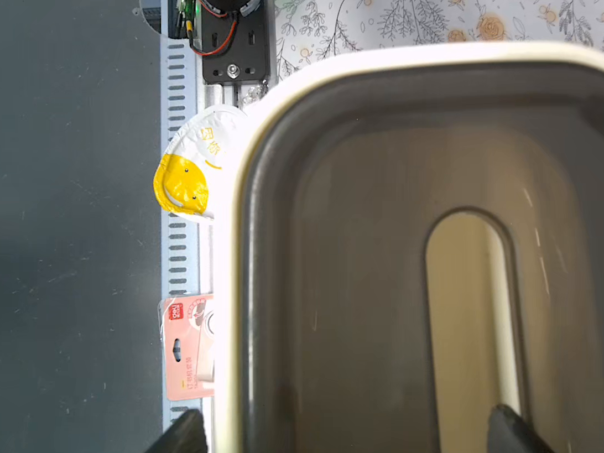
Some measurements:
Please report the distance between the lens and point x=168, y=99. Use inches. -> 16.7 inches
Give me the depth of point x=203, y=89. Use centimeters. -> 42.2 centimeters
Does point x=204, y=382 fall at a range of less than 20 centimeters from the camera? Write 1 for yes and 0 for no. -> 0
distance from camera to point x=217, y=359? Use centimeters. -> 9.8 centimeters
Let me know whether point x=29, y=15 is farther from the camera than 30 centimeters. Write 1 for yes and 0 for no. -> 1
